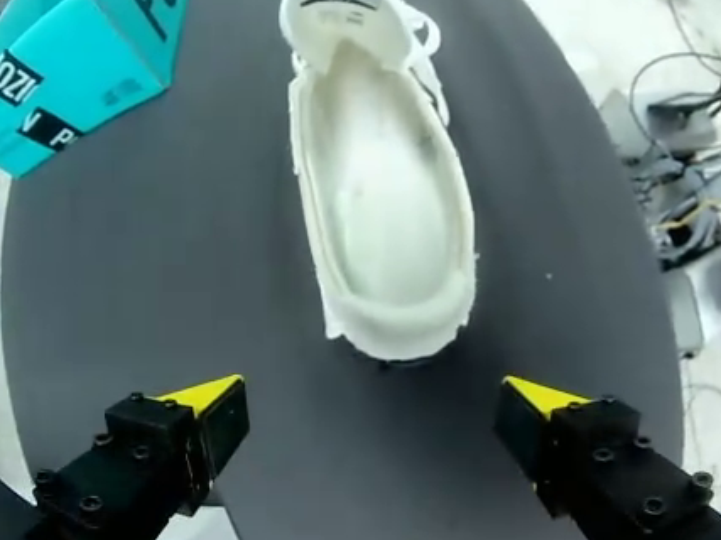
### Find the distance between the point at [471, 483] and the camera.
21.3 cm

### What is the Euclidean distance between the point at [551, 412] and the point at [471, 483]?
18.8 cm

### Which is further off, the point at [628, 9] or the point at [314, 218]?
The point at [628, 9]

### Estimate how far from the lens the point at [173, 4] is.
28.7 cm

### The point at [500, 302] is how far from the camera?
23.4 cm

